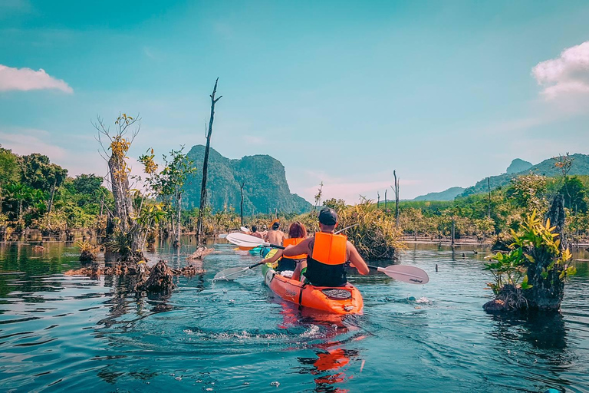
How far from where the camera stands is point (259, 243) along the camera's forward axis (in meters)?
9.52

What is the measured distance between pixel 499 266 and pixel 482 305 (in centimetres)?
139

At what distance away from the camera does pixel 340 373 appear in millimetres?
4441

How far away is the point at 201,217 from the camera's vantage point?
72.8 ft

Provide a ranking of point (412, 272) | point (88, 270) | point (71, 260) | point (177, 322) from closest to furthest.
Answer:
1. point (177, 322)
2. point (412, 272)
3. point (88, 270)
4. point (71, 260)

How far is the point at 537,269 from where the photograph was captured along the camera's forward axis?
25.7ft

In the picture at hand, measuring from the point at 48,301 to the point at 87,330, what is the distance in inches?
123

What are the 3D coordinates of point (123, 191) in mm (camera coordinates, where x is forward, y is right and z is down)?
(13555, -6003, -175)

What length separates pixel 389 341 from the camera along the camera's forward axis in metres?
5.82

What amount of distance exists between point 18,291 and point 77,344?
18.0 ft

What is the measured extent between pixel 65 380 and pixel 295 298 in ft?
14.9

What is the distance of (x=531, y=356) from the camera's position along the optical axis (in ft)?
17.1

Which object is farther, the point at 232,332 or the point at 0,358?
the point at 232,332

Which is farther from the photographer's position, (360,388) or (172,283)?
(172,283)

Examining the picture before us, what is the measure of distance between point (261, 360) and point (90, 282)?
8174 mm

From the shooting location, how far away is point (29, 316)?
6992mm

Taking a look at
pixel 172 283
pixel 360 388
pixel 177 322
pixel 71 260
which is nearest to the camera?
pixel 360 388

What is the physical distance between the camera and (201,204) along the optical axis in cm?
2242

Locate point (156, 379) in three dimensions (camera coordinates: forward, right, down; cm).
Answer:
(417, -150, 198)

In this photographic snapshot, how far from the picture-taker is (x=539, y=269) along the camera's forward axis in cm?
781

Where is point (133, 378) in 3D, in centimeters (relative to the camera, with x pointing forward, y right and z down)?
(419, -175, 197)

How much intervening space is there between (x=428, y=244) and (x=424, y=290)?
26.8m

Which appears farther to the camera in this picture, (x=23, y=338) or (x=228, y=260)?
(x=228, y=260)
